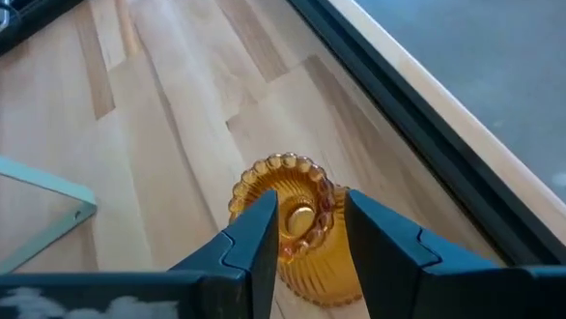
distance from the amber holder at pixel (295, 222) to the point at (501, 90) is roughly 49.1 inches
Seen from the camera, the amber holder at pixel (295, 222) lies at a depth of 4.7 inches.
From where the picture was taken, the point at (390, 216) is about 3.3 inches away.
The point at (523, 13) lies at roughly 45.6 inches from the camera.
